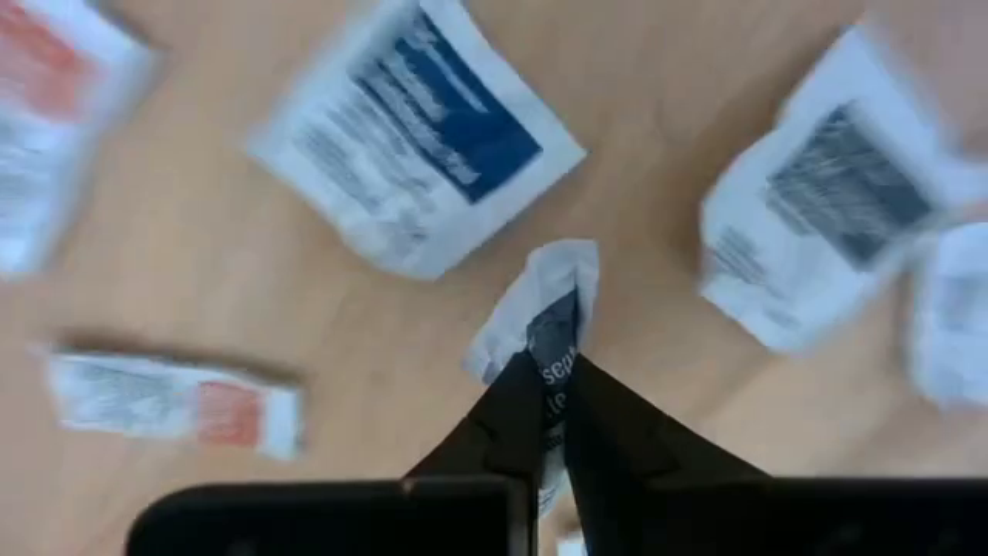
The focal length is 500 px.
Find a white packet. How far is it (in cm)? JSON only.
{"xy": [420, 145], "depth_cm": 9.5}
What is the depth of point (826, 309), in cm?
11.2
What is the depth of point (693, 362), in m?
0.12
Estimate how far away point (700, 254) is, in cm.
10.9
